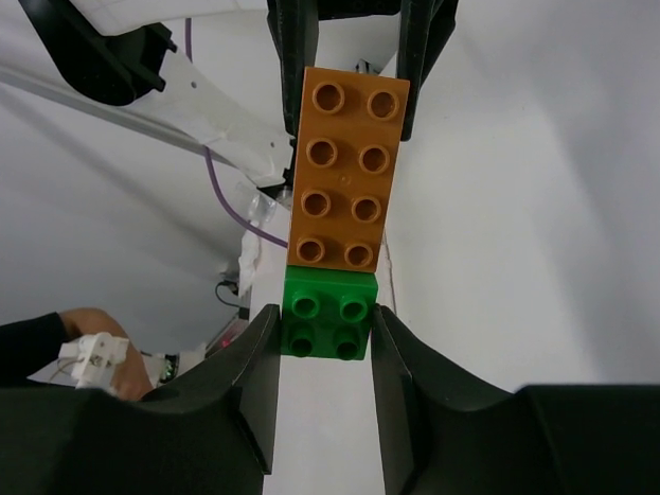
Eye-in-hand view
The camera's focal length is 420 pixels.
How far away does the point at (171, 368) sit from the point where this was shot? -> Approximately 1154 mm.
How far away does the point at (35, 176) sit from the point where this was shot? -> Approximately 1097 mm.
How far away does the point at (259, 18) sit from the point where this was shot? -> Approximately 761 mm.
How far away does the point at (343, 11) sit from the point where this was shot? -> Approximately 192 mm.
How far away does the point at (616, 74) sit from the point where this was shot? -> Approximately 339 mm.
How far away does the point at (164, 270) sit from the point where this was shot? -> Approximately 1533 mm.
